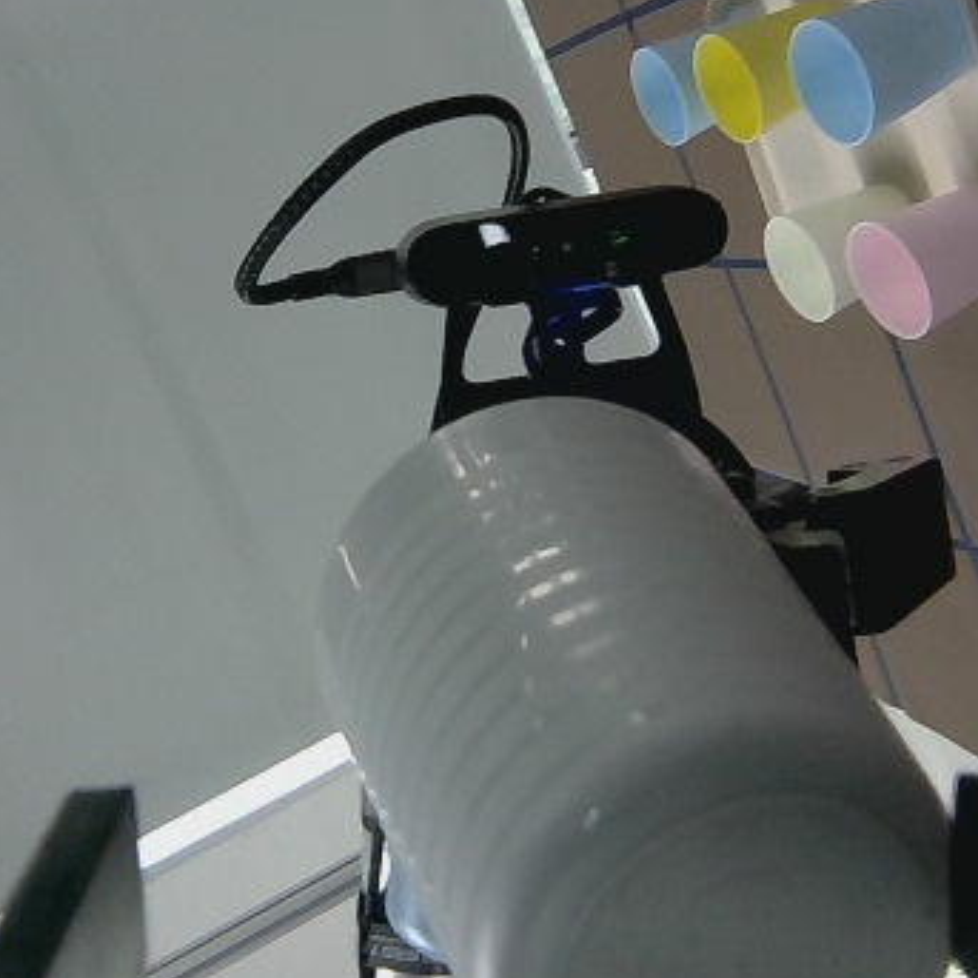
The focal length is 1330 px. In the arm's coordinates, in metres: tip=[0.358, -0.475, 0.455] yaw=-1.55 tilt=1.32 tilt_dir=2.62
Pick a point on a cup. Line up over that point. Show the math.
Cup: pixel (634, 765)
Going straight down, the gripper lands at: (536, 811)
Gap right in the image ≈ 0.002 m
Gap up in the image ≈ 0.017 m
Image right, in the arm's axes = (cos(yaw), sin(yaw)) = (cos(-1.55), sin(-1.55)) = (0.021, -1.000)
Image up, in the arm's axes = (-sin(yaw), cos(yaw)) = (1.000, 0.021)
Move = gap right · image right + gap up · image up = 0.002 · (0.021, -1.000) + 0.017 · (1.000, 0.021) = (0.017, -0.002) m
New position = tip + move = (0.358, -0.475) + (0.017, -0.002) = (0.375, -0.477) m
Length of the move = √(0.017² + (-0.002)²) = 0.017 m
Lined up before moving (within 0.02 m)? 0.017 < 0.02, so yes
